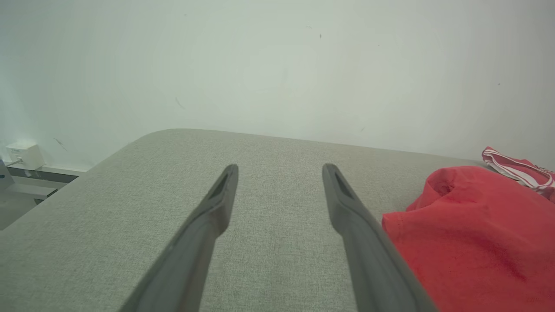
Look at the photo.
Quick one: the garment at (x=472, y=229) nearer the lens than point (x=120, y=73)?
yes
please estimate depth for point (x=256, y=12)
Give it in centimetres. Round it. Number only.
55
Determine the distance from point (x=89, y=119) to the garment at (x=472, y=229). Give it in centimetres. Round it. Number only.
98
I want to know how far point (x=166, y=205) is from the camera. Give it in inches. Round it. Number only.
11
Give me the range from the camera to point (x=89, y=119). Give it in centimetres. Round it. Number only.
68
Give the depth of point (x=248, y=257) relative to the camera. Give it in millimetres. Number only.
226
